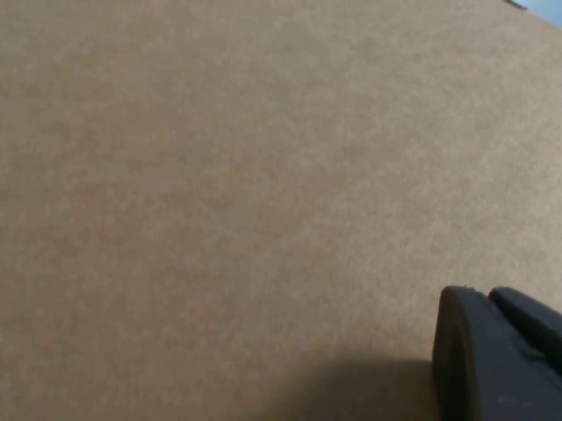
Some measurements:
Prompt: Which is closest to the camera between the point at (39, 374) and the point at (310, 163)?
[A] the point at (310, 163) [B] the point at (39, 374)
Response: [B]

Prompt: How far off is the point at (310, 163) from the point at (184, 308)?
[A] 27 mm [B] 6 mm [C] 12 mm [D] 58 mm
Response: [D]

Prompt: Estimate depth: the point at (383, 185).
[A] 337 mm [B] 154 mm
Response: [B]

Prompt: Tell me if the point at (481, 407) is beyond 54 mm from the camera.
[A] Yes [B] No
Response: [A]

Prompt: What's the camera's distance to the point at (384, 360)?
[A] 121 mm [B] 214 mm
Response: [A]

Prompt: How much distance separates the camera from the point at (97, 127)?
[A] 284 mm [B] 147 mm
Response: [B]

